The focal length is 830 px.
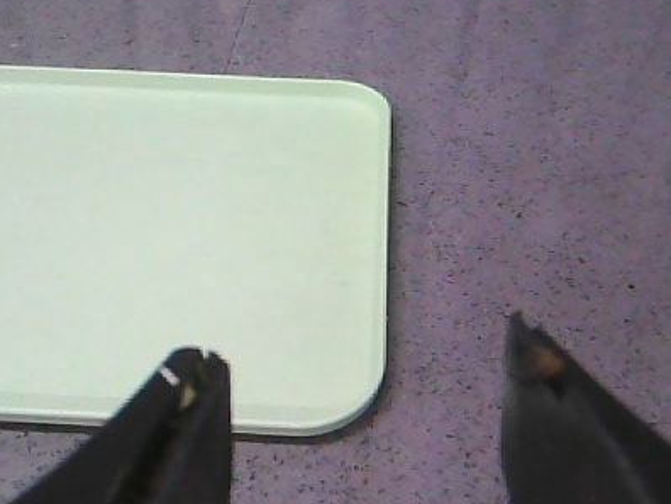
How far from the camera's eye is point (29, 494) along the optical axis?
8.0 centimetres

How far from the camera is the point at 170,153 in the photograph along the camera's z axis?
1.594 feet

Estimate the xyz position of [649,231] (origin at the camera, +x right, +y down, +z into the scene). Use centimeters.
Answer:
(16.6, -1.1, 44.0)

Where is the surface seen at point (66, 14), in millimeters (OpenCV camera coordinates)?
(-203, -179, 623)

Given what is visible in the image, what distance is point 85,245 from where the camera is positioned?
426 mm

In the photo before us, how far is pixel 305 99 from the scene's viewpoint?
0.53 metres

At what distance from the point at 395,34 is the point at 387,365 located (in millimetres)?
310

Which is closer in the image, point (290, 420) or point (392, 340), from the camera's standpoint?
point (290, 420)

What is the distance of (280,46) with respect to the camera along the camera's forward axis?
0.59m

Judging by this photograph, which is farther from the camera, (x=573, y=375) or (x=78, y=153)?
(x=78, y=153)

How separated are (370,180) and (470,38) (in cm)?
19.1

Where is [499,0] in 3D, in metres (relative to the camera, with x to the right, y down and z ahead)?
(0.130, -0.198, 0.645)

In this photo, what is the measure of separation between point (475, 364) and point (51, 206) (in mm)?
237

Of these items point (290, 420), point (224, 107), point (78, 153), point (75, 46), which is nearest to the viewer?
point (290, 420)

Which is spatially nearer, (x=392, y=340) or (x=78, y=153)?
(x=392, y=340)

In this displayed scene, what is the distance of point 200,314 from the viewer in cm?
39.3

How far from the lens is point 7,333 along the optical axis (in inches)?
15.07

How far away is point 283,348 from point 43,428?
0.10m

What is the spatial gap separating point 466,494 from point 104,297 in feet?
0.62

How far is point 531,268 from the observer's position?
0.42 m

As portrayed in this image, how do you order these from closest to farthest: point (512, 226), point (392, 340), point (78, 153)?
point (392, 340) < point (512, 226) < point (78, 153)

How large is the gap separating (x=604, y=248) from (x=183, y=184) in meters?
0.23

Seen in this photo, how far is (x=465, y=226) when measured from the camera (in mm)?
443
